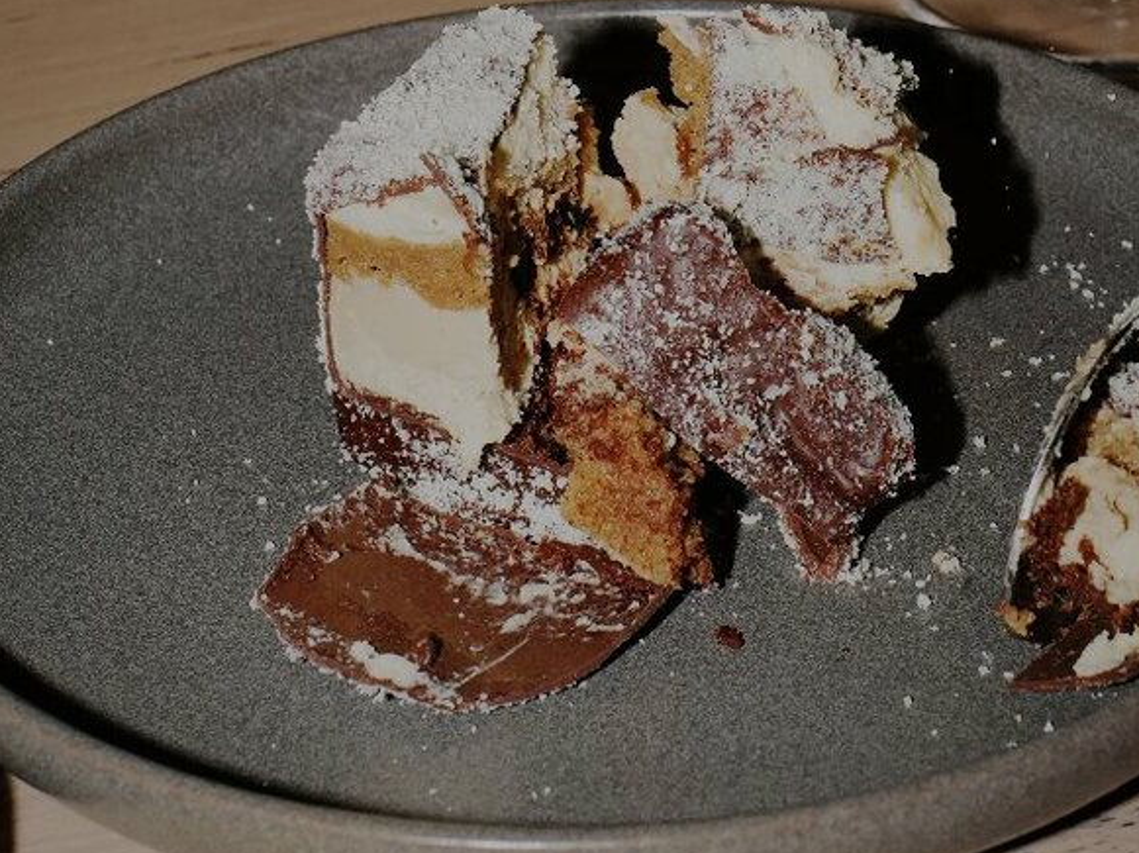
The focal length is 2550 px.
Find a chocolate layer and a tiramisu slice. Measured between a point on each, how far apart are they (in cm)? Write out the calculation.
Chocolate layer: pixel (455, 593), depth ≈ 31.7 cm
Tiramisu slice: pixel (447, 232), depth ≈ 31.6 cm
Difference across the image ≈ 4.5 cm
Depth difference = 31.7 - 31.6 = 0.1 cm
Straight-line distance = √(difference across the image² + depth difference²) = √(4.5² + 0.1²) = 4.5 cm
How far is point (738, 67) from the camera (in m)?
0.33
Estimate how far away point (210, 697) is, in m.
0.30
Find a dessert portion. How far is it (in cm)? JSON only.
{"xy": [591, 344], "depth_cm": 31.9}
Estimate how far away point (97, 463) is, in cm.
33.7
